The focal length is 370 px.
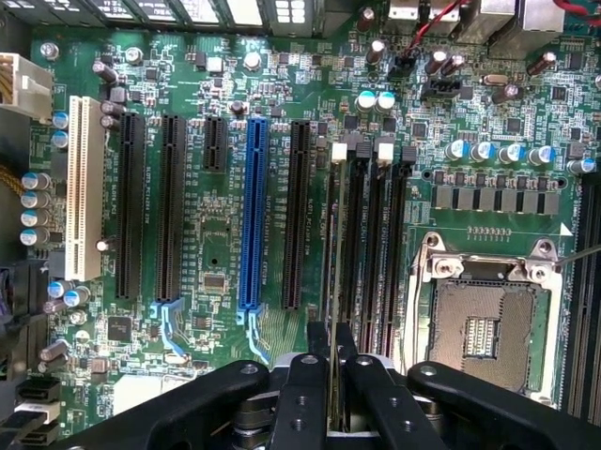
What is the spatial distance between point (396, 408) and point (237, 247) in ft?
0.40

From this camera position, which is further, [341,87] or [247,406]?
[341,87]

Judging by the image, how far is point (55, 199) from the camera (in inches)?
7.19

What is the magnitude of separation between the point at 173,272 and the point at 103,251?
1.49 inches

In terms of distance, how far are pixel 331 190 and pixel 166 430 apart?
128 mm

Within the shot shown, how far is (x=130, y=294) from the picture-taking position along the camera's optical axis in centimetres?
17.9

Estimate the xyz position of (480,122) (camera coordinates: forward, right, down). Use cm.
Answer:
(18.0, 8.8, -5.3)

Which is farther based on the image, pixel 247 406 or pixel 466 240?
pixel 466 240

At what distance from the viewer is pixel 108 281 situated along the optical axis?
18.7 centimetres

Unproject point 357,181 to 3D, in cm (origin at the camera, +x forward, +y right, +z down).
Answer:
(17.9, 2.8, -2.3)

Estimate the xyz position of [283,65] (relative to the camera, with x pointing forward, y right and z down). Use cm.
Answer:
(18.0, -0.8, -8.1)

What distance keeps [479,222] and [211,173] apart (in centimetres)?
13.5

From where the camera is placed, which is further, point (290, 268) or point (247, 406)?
point (290, 268)

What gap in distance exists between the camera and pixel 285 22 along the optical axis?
0.17m

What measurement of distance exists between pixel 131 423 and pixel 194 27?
0.17 meters

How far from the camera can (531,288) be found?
182 mm

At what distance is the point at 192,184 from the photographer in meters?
0.18

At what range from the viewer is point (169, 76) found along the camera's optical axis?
18.1cm

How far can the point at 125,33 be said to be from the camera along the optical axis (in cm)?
18.0

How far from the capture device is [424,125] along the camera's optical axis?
180mm

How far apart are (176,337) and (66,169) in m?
0.10
